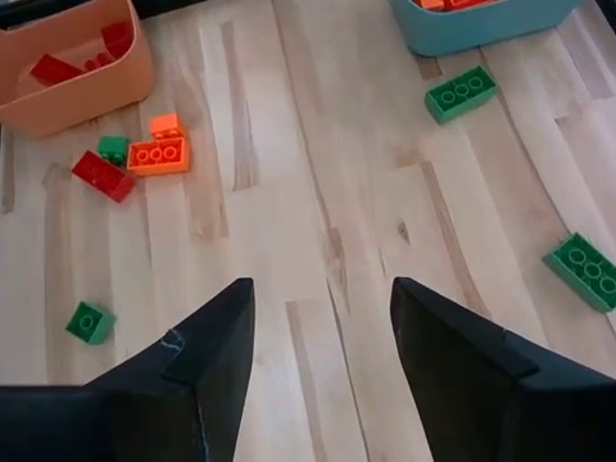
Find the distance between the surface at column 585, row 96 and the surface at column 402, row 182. I get 21.0cm.
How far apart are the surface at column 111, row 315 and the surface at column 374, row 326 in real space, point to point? I'd say 25.9cm.
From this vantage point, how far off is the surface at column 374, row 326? About 38.9cm from the camera.
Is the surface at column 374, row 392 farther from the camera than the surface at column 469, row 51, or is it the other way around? The surface at column 469, row 51, by depth.
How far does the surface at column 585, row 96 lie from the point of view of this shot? The camera is 43.4cm from the surface at column 585, row 96.
